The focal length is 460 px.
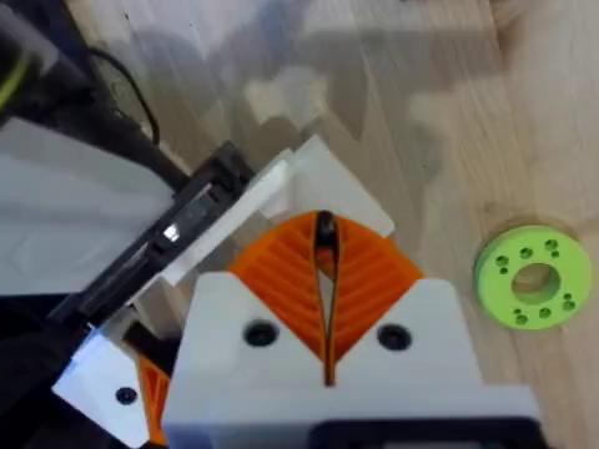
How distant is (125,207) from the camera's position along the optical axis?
0.166 m

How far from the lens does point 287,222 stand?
0.619 ft

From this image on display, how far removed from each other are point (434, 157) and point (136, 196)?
249mm

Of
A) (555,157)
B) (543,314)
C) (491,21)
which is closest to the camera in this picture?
(491,21)

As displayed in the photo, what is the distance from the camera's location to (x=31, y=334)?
1300 millimetres

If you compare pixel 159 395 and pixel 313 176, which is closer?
pixel 313 176

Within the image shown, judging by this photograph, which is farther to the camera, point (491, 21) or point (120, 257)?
point (491, 21)

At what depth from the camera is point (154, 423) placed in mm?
229

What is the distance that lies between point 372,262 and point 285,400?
2.83 inches

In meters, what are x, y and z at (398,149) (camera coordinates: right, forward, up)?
(0.077, 0.351, 0.059)

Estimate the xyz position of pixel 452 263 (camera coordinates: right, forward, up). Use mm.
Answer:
(128, 379, -33)

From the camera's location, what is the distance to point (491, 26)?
1.036 ft

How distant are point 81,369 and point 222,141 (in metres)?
0.199

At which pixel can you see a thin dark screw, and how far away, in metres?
(325, 231), 0.183 metres

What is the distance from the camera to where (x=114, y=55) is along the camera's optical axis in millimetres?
347

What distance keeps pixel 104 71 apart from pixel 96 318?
22.3cm

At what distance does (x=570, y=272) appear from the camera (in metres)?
0.351

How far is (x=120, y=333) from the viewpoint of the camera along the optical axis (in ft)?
0.737
